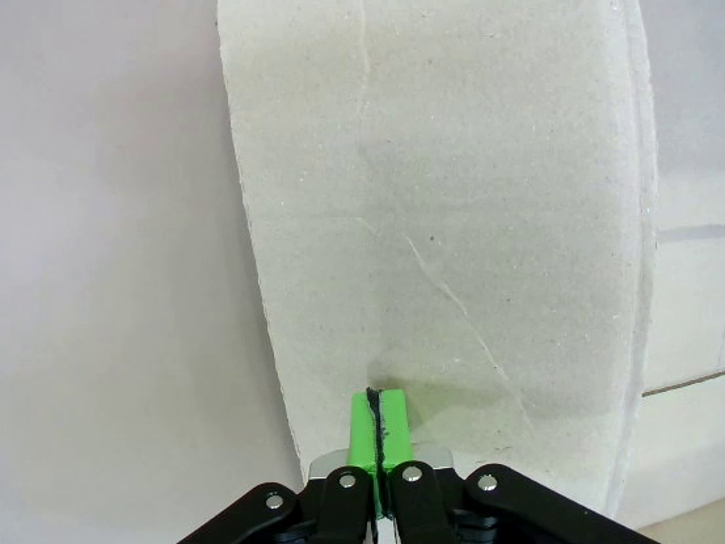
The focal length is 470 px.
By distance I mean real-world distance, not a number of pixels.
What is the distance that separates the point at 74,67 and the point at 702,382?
386 millimetres

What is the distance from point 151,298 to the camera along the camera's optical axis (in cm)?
22.0

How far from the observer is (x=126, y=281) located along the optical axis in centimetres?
21.8

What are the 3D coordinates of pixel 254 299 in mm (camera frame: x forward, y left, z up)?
(220, 51, -13)

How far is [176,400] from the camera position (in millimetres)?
237

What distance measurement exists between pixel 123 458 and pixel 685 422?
0.352 meters

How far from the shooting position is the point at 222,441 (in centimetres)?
24.4

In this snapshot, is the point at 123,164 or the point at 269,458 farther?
the point at 269,458

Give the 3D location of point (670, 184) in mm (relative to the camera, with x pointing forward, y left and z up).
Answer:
(196, -151, 45)

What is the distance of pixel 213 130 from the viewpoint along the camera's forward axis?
19.7 centimetres

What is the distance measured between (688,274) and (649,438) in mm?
105

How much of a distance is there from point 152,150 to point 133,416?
0.150 metres

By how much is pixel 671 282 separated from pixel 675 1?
0.145 meters

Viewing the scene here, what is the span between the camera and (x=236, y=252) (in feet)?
0.700

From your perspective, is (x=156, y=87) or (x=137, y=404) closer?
(x=156, y=87)

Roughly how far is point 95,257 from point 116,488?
0.159 meters

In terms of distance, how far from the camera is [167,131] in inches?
7.76

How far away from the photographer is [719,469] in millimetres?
251

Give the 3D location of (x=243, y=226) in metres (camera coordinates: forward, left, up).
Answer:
(0.210, 0.054, 0.021)

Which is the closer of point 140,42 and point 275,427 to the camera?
point 140,42

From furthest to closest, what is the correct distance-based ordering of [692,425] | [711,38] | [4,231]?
[692,425]
[4,231]
[711,38]

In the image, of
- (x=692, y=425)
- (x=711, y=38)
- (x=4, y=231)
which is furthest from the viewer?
(x=692, y=425)

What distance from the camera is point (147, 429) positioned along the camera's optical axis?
9.62 inches
